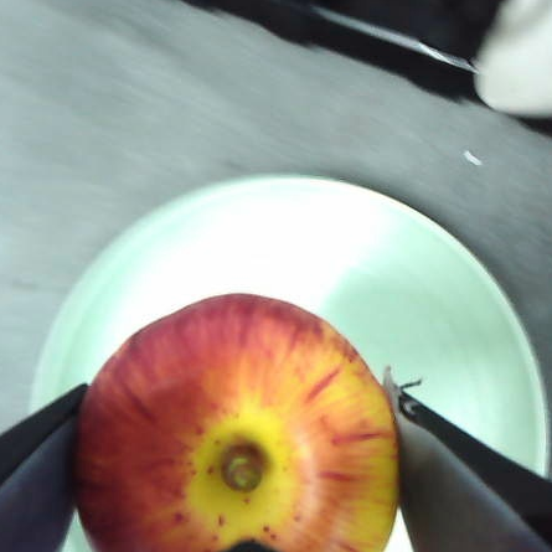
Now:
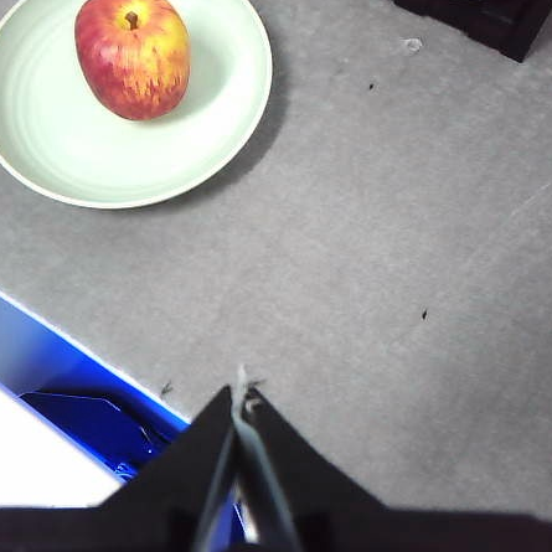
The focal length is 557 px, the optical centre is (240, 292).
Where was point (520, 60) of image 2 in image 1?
out of view
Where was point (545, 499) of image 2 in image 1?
out of view
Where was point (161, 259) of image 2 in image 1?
out of view
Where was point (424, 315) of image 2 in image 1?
out of view
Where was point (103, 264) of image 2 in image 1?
out of view
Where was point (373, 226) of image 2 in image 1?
out of view
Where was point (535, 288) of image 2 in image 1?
out of view
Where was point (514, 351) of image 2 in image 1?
out of view
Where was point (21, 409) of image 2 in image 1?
out of view
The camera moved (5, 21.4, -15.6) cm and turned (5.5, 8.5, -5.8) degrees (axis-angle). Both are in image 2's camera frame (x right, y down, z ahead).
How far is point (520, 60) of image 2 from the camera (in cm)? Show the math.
Same point in image 1: out of view, so can't triangulate
Depth ≈ 38.7 cm
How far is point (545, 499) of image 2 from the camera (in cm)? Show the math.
Same point in image 1: out of view, so can't triangulate
Depth ≈ 30.8 cm
